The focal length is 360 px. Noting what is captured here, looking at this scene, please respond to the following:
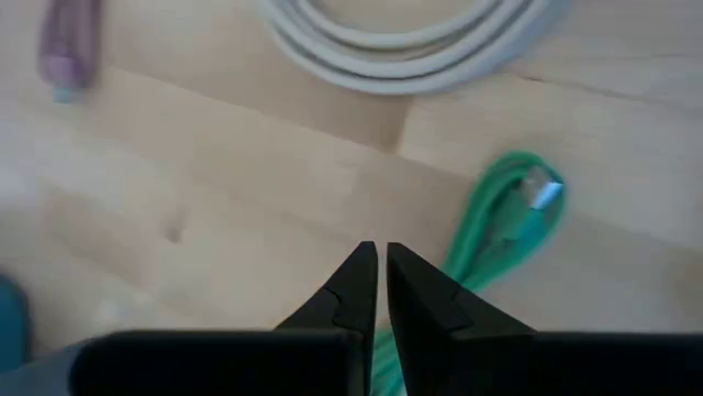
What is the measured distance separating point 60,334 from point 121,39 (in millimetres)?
243

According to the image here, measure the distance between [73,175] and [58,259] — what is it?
0.073 meters

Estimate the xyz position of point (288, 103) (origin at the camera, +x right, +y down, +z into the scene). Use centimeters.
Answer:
(-3.2, -4.7, 18.4)

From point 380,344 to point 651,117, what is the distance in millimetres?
153

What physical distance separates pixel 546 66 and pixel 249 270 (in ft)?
0.593

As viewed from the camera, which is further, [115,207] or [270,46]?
[115,207]

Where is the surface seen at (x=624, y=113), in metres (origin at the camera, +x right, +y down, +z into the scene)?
(0.105, -0.031, 0.135)

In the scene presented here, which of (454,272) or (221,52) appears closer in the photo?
(454,272)

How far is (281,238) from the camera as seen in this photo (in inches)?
7.83

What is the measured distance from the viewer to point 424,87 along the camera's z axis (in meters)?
0.149

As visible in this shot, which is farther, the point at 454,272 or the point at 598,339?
the point at 454,272

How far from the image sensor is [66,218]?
26.3 cm

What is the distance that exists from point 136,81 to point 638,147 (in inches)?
10.20

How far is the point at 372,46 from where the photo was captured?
15.1 centimetres

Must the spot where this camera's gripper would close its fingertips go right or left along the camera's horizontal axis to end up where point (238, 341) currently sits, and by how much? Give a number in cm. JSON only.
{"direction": "left", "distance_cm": 2.1}

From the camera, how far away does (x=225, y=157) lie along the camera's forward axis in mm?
203

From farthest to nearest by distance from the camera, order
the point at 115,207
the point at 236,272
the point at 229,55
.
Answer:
1. the point at 115,207
2. the point at 236,272
3. the point at 229,55

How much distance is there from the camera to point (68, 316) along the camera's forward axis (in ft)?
0.927

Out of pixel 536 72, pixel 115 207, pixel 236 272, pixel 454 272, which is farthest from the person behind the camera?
pixel 115 207

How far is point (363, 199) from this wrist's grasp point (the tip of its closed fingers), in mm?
71

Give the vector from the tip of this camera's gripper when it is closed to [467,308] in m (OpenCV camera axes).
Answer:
(0.011, 0.002, -0.043)

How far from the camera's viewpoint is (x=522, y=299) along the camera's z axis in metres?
0.159

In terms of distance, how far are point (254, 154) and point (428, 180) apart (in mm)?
96

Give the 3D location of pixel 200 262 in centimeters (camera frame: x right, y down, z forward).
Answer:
(-9.4, 4.2, 22.3)

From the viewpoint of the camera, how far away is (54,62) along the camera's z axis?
9.34 inches

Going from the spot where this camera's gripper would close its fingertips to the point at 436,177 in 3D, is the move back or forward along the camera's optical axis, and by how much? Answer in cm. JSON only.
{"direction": "forward", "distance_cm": 5.4}

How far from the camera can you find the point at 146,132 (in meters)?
0.221
